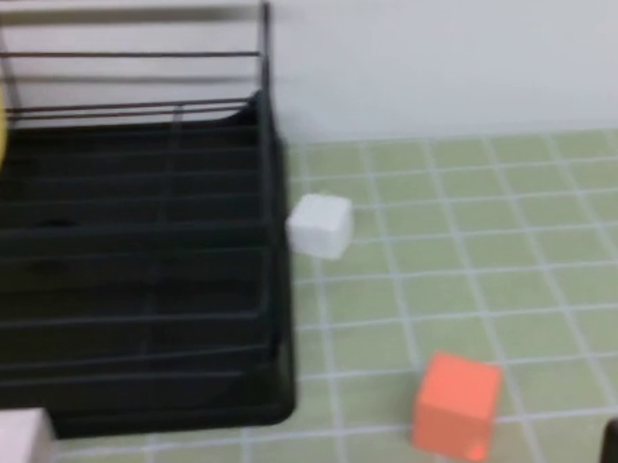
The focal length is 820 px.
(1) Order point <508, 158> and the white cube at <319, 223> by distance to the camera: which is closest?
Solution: the white cube at <319, 223>
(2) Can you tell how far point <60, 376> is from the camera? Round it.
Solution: 16 inches
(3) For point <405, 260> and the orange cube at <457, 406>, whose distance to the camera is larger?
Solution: point <405, 260>
